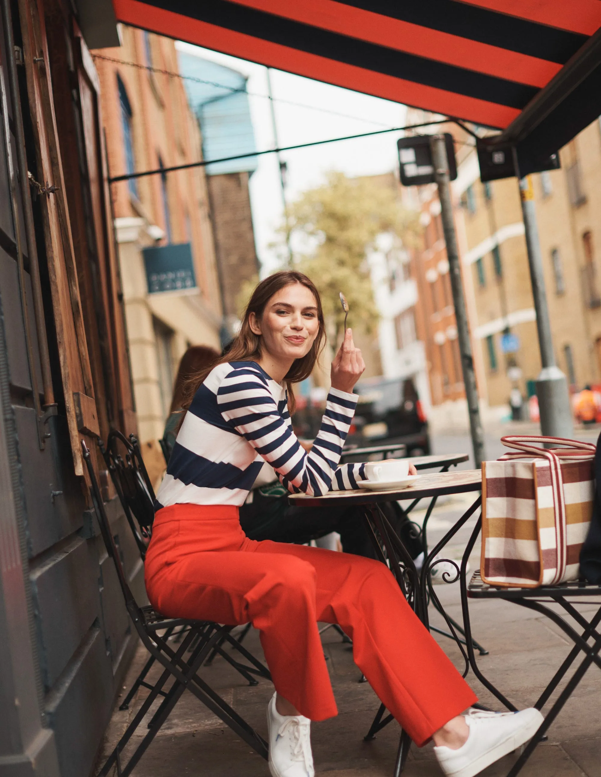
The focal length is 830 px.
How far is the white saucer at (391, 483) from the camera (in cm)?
277.7
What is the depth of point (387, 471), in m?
2.791
